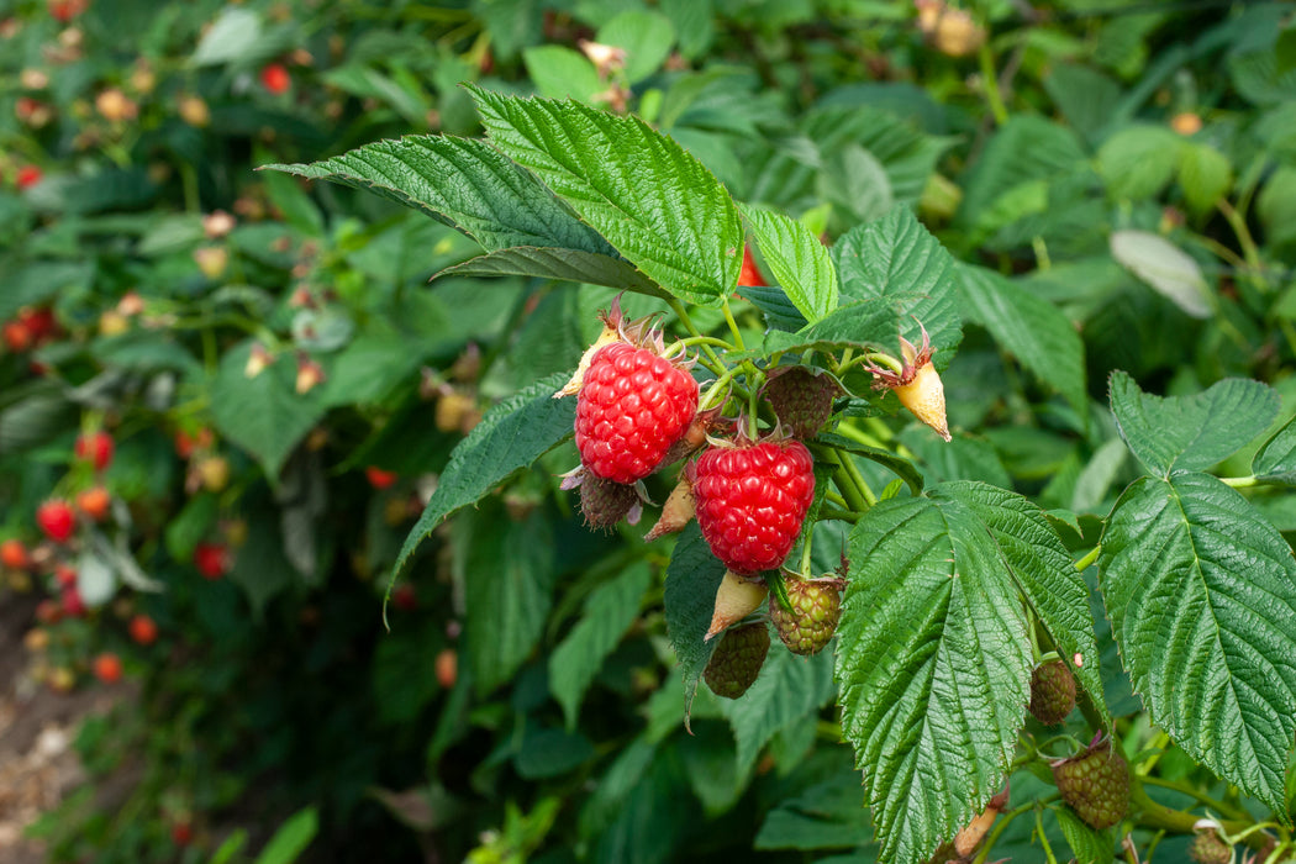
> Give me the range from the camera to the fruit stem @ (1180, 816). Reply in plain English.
The fruit stem @ (1180, 816) sits 10.5 in from the camera.
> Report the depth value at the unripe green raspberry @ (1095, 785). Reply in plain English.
In this image, the depth of the unripe green raspberry @ (1095, 785) is roughly 9.0 in.
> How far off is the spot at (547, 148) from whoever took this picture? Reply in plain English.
The distance between the lens and the spot at (547, 148) is 8.4 in.
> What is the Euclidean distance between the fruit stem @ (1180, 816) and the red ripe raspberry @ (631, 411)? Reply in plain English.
The distance of the fruit stem @ (1180, 816) from the red ripe raspberry @ (631, 411) is about 6.3 in.
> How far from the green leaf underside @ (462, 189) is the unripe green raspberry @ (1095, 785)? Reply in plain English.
Taking depth into account, the unripe green raspberry @ (1095, 785) and the green leaf underside @ (462, 189) are 6.3 in apart.
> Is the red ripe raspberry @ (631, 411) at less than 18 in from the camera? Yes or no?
Yes
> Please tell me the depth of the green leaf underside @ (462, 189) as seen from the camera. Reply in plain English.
From the viewpoint of this photo, the green leaf underside @ (462, 189) is 8.7 in away.
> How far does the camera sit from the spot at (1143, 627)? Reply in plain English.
The distance between the lens and the spot at (1143, 627) is 8.3 in.
